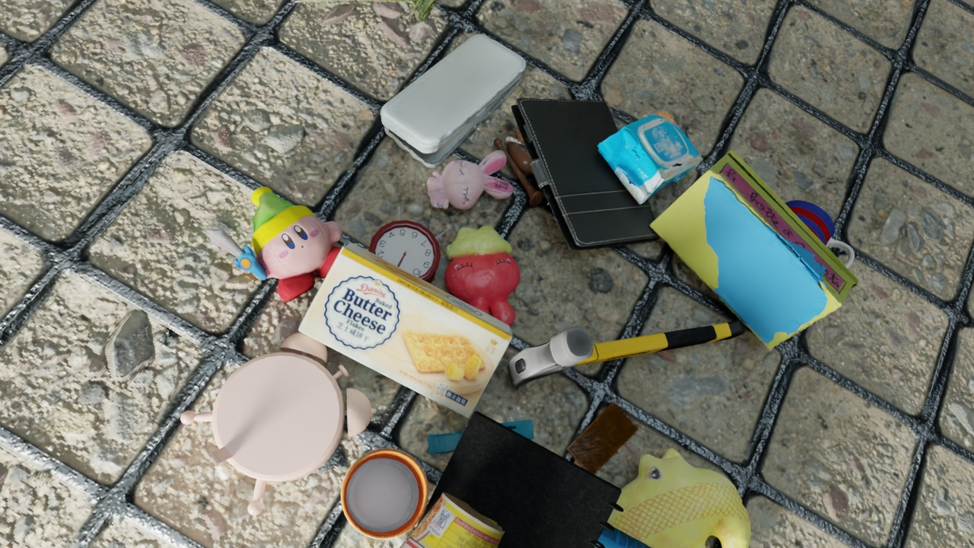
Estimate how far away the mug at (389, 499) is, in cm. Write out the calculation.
Endpoints: (384, 448), (384, 539)
Physical size ≈ 9.1 cm
Size in pixels = 539 - 448 = 91 px
Focal length ≈ 700 px
Depth = focal length · physical size / size in pixels = 700 · 9.1 / 91 = 70.0 cm
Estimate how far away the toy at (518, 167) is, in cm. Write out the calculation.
Endpoints: (506, 137), (540, 204)
Physical size ≈ 9.6 cm
Size in pixels = √((540 - 506)² + (204 - 137)²) = 75 px
Depth = focal length · physical size / size in pixels = 700 · 9.6 / 75 = 89.6 cm
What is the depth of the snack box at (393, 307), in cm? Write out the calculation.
Endpoints: (322, 284), (493, 375)
Physical size ≈ 21.0 cm
Size in pixels = √((493 - 322)² + (375 - 284)²) = 194 px
Depth = focal length · physical size / size in pixels = 700 · 21.0 / 194 = 75.8 cm
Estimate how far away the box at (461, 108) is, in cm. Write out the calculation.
Endpoints: (398, 145), (503, 45)
Physical size ≈ 18.7 cm
Size in pixels = √((503 - 398)² + (145 - 45)²) = 145 px
Depth = focal length · physical size / size in pixels = 700 · 18.7 / 145 = 90.3 cm
